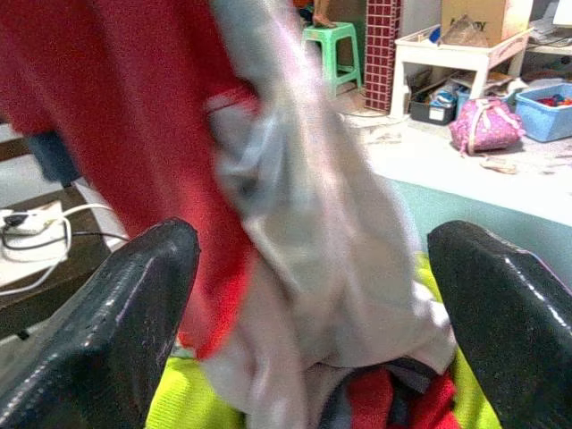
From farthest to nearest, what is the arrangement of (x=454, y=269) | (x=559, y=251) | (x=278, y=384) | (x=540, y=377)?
1. (x=559, y=251)
2. (x=278, y=384)
3. (x=454, y=269)
4. (x=540, y=377)

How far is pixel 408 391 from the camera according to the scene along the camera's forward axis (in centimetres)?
24.7

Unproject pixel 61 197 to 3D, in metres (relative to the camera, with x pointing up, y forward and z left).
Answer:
(0.033, 0.893, 0.561)

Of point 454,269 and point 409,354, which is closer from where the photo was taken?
point 454,269

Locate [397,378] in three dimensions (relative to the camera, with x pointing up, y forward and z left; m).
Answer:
(-0.115, 0.248, -0.076)

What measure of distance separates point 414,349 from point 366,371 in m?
0.037

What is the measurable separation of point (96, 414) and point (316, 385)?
185mm

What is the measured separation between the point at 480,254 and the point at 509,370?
23 mm

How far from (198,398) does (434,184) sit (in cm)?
29.6

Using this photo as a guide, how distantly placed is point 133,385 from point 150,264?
2.2 centimetres

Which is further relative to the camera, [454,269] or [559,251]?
[559,251]

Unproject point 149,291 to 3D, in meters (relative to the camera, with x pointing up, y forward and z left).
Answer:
(-0.016, 0.069, 0.026)

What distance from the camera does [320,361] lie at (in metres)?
0.215

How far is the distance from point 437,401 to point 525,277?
0.213 metres

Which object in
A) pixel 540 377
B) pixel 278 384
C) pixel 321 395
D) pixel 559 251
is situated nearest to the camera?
pixel 540 377

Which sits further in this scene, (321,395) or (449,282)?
(321,395)

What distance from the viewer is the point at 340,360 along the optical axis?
0.694 ft

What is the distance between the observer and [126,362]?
0.061 metres

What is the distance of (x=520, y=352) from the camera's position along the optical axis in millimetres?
67

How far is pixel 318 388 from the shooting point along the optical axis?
219mm

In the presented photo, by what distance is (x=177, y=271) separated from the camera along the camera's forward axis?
84 millimetres

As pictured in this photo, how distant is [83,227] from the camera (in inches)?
30.29

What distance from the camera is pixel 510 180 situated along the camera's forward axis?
4.532 ft
